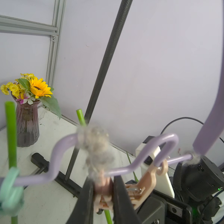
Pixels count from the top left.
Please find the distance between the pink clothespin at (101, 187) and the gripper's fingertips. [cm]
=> approximately 1.3 centimetres
